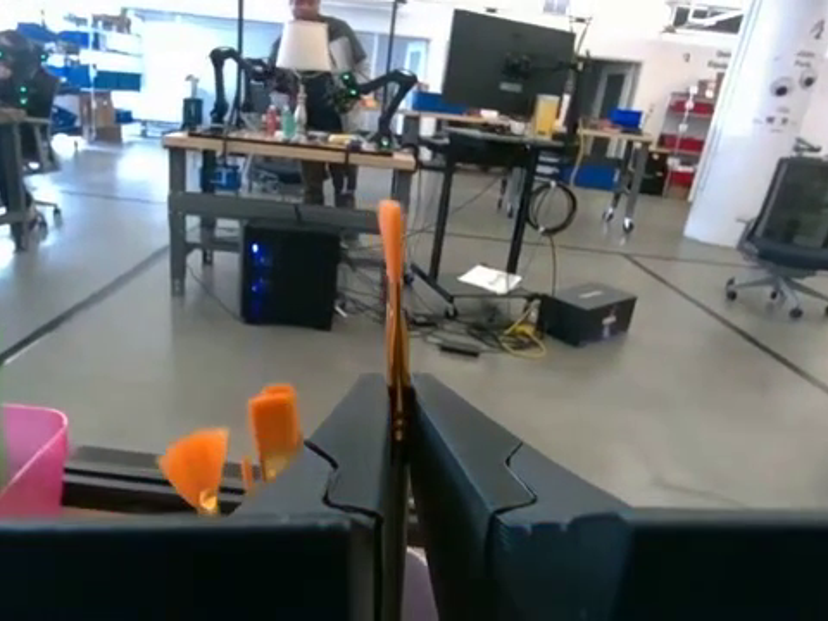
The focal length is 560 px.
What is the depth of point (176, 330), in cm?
260.9
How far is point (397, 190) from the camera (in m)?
2.879
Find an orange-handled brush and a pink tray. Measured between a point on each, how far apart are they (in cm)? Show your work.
Orange-handled brush: at (192, 463), depth ≈ 15.8 cm
Pink tray: at (35, 425), depth ≈ 33.0 cm
Offset across the image ≈ 14.6 cm
Depth offset = 33.0 - 15.8 = 17.2 cm
Total distance = √(offset across the image² + depth offset²) = √(14.6² + 17.2²) = 22.6 cm
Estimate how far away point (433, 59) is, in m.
4.811
